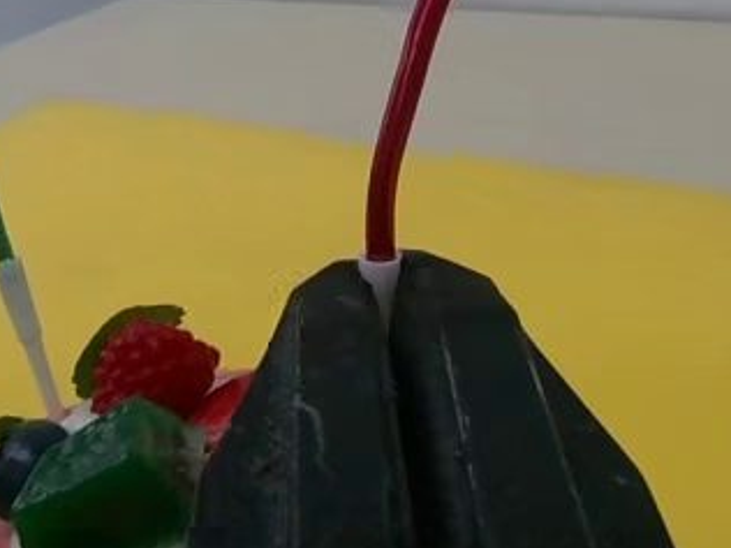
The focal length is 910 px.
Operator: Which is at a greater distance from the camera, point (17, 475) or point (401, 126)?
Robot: point (17, 475)
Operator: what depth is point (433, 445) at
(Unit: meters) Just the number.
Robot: 0.069
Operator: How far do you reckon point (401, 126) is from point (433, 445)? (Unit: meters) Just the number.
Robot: 0.043
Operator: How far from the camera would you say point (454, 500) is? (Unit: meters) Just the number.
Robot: 0.064
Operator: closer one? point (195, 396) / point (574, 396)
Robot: point (574, 396)
